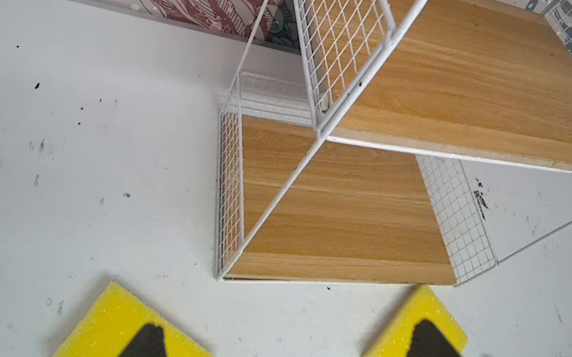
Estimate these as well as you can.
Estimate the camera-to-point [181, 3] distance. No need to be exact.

58 cm

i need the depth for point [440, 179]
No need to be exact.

62 cm

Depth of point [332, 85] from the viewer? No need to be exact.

25 cm

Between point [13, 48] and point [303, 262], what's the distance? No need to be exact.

40 cm

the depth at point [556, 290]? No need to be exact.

60 cm

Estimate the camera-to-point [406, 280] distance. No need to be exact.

49 cm

